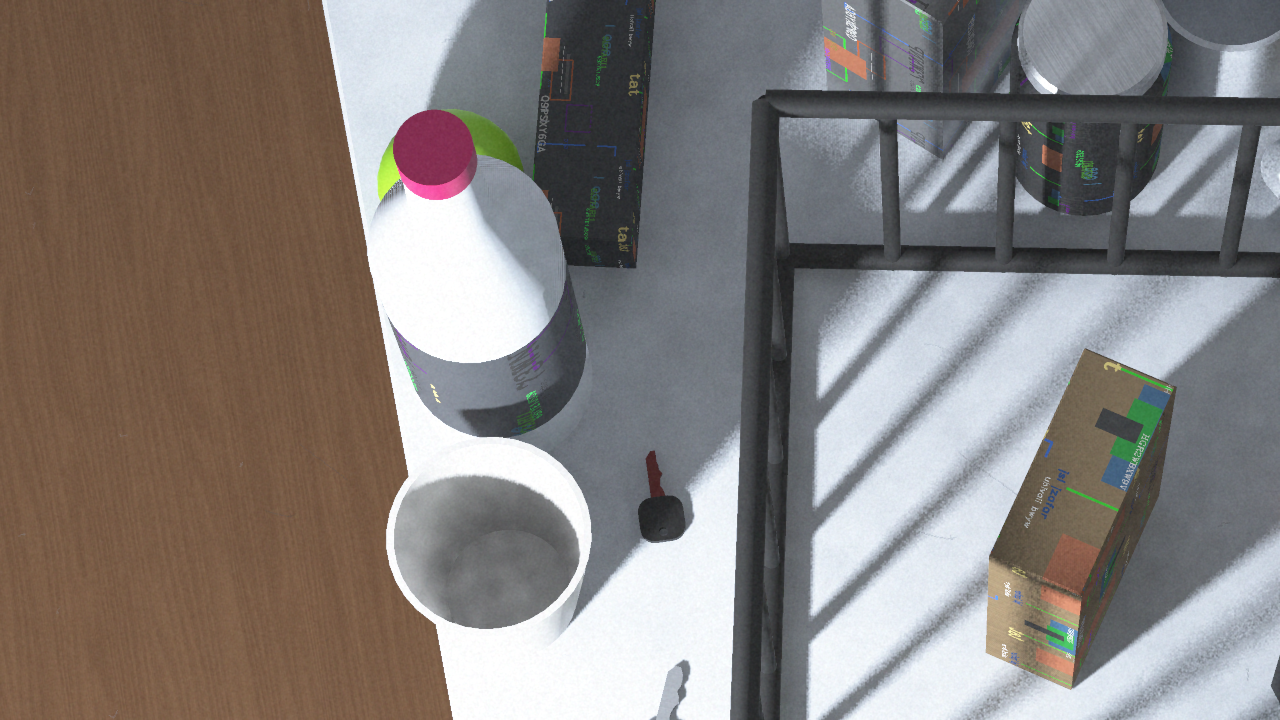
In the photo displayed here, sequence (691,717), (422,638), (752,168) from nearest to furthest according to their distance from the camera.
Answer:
(752,168), (691,717), (422,638)

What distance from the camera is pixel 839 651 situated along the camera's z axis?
2.001 metres

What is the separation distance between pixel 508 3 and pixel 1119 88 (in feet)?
1.029

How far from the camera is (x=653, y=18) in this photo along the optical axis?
2.083 m

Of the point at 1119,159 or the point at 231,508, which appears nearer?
the point at 1119,159

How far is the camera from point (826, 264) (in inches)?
80.33

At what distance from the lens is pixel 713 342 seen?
2.044 metres

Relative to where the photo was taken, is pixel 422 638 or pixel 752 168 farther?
pixel 422 638

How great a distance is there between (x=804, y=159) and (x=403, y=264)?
0.285 meters

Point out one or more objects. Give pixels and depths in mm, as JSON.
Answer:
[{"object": "cup", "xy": [491, 544], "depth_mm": 2020}, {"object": "key", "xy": [660, 509], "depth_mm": 2020}]

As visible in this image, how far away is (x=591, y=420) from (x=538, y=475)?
88mm

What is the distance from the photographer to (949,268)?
203.7 cm

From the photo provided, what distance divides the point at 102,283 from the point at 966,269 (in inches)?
33.76

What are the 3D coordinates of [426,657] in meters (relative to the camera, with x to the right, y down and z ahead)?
(-0.121, 0.169, 2.687)

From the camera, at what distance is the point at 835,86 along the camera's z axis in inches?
81.13

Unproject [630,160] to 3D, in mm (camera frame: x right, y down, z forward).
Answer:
(-4, -86, 2030)

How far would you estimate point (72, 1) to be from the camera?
2817 millimetres

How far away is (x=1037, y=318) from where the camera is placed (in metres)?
2.038
